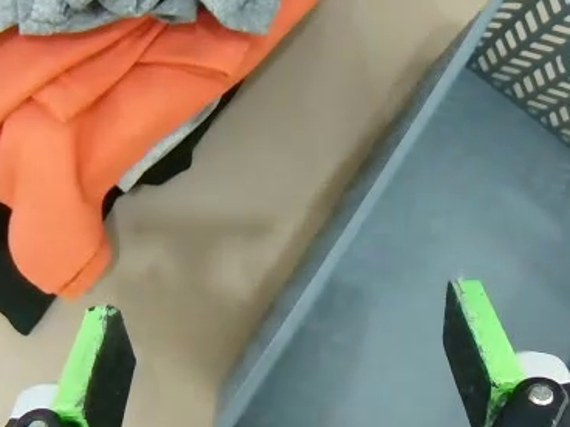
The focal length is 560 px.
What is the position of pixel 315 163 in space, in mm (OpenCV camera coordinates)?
(19, -31, 348)

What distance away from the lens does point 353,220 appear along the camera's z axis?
0.718 ft

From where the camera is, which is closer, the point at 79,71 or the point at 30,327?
the point at 79,71

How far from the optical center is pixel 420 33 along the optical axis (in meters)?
0.369

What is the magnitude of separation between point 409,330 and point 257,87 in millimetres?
179

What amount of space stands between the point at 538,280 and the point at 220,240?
0.215 m

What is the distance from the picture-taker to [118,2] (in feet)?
0.716

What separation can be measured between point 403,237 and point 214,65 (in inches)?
6.42

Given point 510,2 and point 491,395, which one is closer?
point 491,395

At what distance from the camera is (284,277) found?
338mm

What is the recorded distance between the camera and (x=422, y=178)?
0.354 metres

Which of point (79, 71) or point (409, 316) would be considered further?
point (409, 316)

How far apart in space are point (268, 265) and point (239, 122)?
3.48 inches

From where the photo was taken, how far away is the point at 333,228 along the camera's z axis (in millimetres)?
272

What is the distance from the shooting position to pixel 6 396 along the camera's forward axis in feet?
0.998

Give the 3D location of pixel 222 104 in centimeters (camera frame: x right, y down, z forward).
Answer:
(-3.9, -6.7, 34.1)

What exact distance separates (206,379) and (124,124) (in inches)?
6.20

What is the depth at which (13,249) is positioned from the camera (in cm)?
26.0

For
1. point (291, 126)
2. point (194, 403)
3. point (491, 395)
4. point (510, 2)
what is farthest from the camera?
point (291, 126)

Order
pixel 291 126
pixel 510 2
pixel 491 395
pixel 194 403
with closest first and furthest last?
pixel 491 395, pixel 510 2, pixel 194 403, pixel 291 126

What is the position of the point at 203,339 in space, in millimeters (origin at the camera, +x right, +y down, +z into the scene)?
(-48, 75, 327)

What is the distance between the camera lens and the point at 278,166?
344 mm
